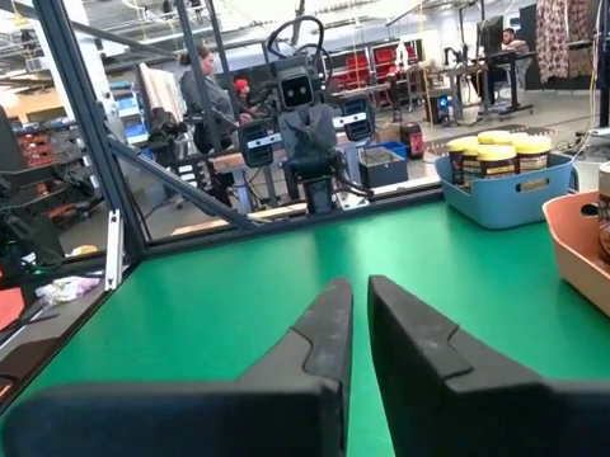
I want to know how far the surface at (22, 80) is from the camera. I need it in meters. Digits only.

4.030

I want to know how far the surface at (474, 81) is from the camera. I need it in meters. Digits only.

4.279

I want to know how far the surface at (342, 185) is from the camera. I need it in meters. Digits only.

0.771

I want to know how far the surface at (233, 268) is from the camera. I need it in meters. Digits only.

0.645

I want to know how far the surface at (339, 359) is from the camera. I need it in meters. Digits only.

0.065

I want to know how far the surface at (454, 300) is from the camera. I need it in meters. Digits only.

0.427

